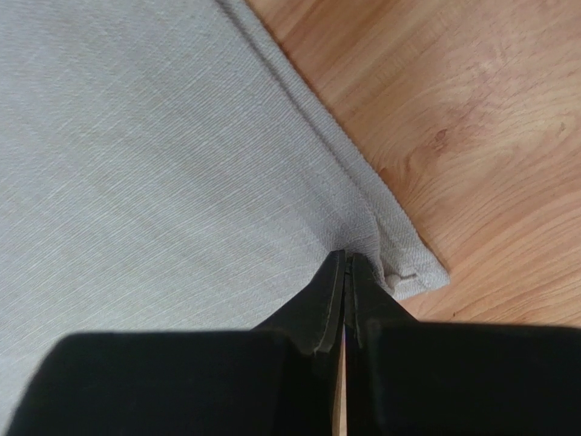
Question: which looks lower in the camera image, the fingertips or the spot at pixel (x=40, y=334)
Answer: the spot at pixel (x=40, y=334)

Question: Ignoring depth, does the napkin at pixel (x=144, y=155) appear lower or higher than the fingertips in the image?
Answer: higher

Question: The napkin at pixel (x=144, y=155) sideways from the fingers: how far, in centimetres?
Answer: left by 7.2 cm

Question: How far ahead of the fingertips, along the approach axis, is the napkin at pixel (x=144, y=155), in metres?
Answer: 0.025 m

